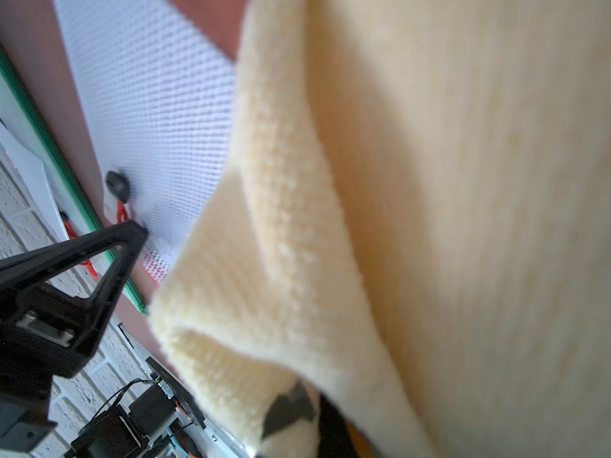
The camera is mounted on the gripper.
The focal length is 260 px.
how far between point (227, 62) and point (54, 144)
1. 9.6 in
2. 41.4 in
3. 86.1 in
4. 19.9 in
1
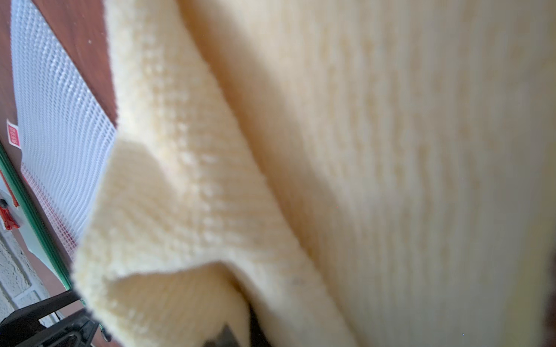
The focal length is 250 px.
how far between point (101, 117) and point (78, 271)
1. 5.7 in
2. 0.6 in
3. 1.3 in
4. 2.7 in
4
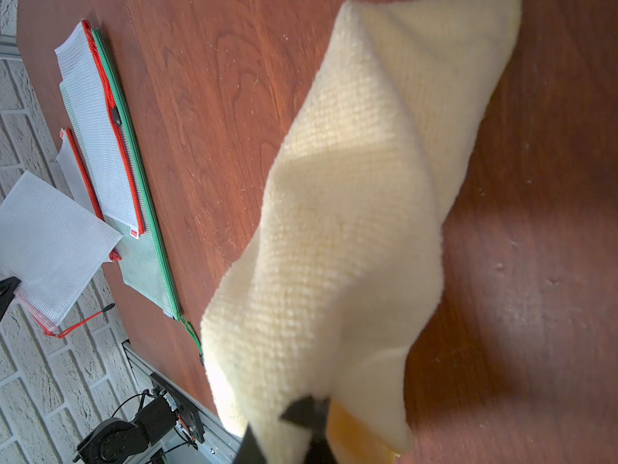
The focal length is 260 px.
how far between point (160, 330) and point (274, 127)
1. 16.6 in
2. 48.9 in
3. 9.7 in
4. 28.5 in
1
